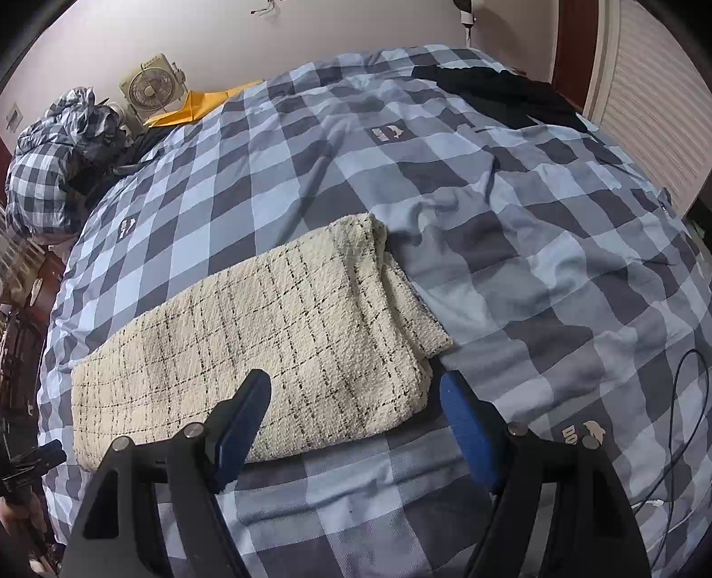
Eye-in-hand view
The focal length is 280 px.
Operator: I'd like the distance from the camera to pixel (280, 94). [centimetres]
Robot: 61.2 centimetres.
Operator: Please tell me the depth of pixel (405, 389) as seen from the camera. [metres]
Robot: It's 0.184 metres away.
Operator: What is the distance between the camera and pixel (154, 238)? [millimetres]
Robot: 405 millimetres from the camera.
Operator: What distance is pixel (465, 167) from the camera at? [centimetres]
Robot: 33.8 centimetres, roughly.
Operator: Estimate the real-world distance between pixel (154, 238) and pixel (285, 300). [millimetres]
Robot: Roughly 378 millimetres in a straight line.
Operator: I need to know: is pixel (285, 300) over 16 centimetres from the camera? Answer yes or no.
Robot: Yes
